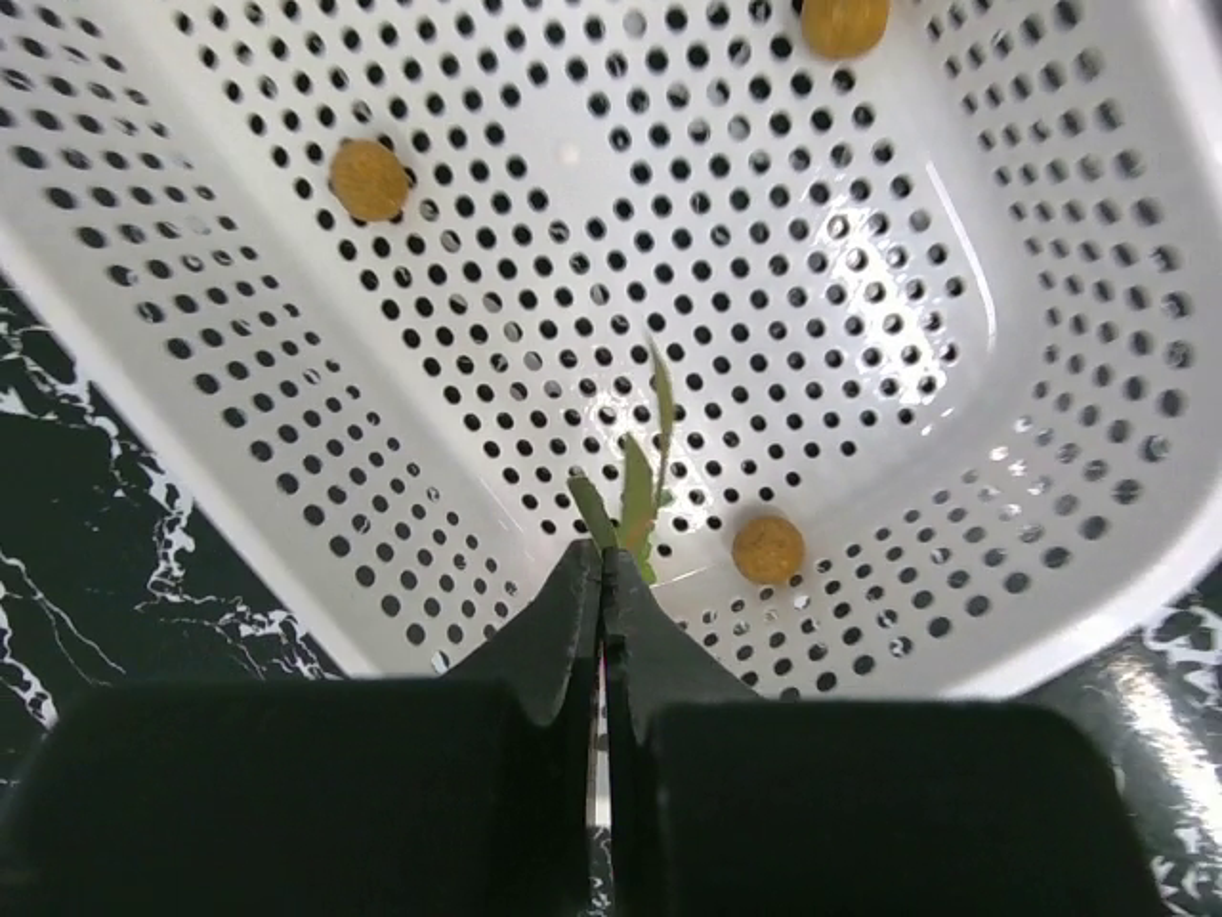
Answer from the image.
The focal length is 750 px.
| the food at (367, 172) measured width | 23 millimetres |
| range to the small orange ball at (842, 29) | 204 millimetres |
